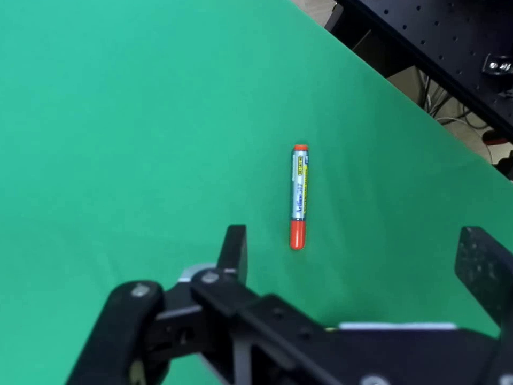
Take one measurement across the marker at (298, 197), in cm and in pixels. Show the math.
True size: about 12.8 cm
Edge pixels: (297, 249), (300, 145)
Apparent size = sqrt((300 - 297)^2 + (249 - 145)^2) = 104 px
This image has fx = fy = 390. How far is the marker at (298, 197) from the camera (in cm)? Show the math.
Distance from the camera = focal length * true size / apparent size = 390 * 12.8 / 104 = 48.0 cm
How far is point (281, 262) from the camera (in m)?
0.495
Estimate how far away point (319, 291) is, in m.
0.501
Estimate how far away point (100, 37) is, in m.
0.460
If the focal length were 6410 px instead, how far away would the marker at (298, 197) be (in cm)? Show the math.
Distance from the camera = focal length * true size / apparent size = 6410 * 12.8 / 104 = 788.9 cm
